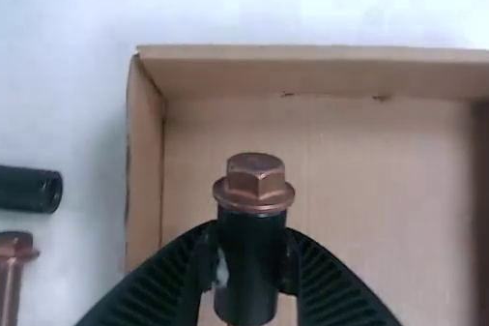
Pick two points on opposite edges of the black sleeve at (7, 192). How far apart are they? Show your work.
Real size ≈ 1.7 cm
Endpoints: (6, 210), (11, 167)
Apparent size = √((11 − 6)² + (210 − 167)²) = 43 px
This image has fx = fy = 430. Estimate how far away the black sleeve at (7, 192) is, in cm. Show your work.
Depth = focal length × real size / apparent size = 430 × 1.7 / 43 = 17.0 cm
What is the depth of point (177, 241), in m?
0.119
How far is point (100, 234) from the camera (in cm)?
18.5
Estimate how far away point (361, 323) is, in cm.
8.8
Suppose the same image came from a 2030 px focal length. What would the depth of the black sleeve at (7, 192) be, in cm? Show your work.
Depth = focal length × real size / apparent size = 2030 × 1.7 / 43 = 80.3 cm
